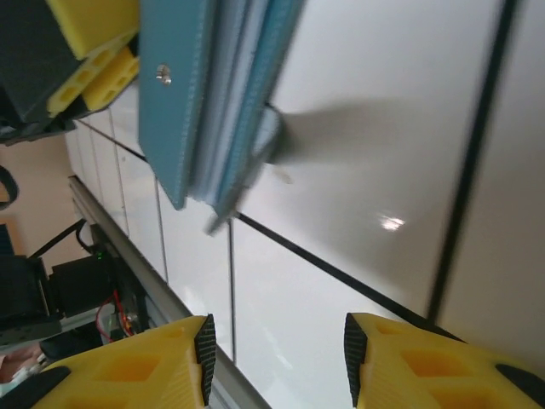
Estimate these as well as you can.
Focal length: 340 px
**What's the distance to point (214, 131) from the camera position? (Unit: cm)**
12.9 cm from the camera.

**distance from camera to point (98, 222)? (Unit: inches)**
That's 18.4 in.

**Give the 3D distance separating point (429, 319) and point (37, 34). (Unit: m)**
I'd say 0.171 m.

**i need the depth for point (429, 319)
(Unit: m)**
Depth: 0.088 m.

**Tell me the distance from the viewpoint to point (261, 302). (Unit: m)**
The camera is 0.156 m from point (261, 302).

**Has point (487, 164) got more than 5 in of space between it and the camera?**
no

